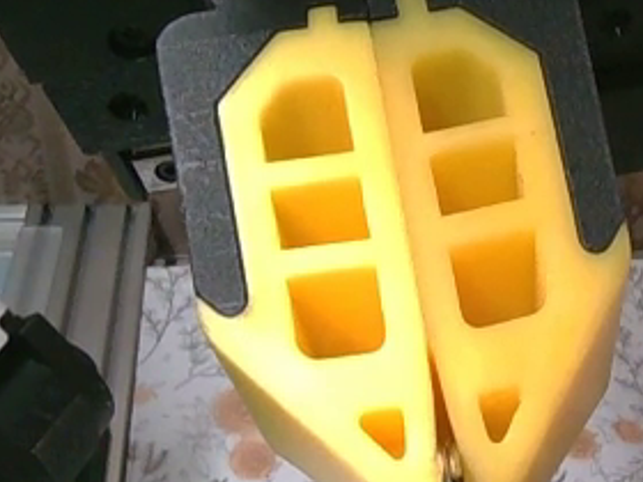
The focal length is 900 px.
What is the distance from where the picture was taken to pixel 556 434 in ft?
0.33

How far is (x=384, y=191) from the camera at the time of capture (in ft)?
0.35

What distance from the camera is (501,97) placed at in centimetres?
10.8

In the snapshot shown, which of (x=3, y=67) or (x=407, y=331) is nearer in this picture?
(x=407, y=331)

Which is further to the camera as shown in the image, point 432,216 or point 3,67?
point 3,67

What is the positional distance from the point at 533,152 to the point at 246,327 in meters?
0.04

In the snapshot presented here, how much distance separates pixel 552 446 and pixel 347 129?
46 mm

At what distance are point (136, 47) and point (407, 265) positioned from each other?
0.06 meters

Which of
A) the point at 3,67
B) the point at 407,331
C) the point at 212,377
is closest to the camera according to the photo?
the point at 407,331

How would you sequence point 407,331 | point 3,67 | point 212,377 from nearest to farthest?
point 407,331 < point 212,377 < point 3,67

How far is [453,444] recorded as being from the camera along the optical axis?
0.10 m

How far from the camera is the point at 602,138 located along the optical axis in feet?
0.34

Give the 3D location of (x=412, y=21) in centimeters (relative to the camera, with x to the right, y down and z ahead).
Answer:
(1.1, -2.6, 11.2)

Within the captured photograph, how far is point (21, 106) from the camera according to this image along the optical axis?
682 mm

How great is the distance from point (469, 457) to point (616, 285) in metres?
0.03

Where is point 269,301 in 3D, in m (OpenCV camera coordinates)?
(-0.006, 0.007, 0.104)

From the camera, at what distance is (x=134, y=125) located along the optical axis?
0.509ft

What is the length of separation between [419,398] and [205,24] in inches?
2.09

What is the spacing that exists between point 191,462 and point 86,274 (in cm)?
18.8

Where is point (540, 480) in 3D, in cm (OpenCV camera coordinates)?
(2.6, 2.9, 10.3)

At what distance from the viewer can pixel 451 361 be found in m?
0.10

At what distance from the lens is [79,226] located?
2.325ft

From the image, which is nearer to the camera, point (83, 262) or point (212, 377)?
point (212, 377)
